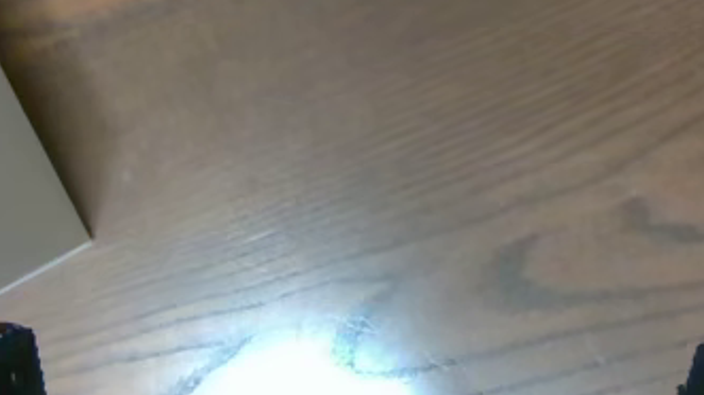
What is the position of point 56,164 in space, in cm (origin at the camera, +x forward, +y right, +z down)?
(36.3, -15.5, -1.8)

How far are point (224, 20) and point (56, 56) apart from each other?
0.297ft

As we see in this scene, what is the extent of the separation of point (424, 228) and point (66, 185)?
0.189m

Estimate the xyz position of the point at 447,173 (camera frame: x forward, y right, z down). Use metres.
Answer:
(0.359, 0.050, -0.013)

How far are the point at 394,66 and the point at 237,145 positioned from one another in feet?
0.300

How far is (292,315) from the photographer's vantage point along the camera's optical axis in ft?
1.217

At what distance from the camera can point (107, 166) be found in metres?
0.363

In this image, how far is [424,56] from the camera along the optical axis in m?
0.352

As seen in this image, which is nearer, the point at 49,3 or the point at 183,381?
the point at 49,3

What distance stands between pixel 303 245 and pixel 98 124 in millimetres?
124

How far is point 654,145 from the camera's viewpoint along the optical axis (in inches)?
13.97

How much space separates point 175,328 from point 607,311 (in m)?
0.227

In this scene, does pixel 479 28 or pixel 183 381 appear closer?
pixel 479 28

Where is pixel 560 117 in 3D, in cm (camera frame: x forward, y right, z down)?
(35.4, 10.8, -4.2)

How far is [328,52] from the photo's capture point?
13.88 inches

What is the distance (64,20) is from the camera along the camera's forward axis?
35.3 centimetres

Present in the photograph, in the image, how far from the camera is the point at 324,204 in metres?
0.363

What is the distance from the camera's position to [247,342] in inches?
14.70

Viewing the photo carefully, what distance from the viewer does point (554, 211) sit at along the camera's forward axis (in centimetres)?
36.1

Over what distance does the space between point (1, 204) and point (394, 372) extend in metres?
0.209
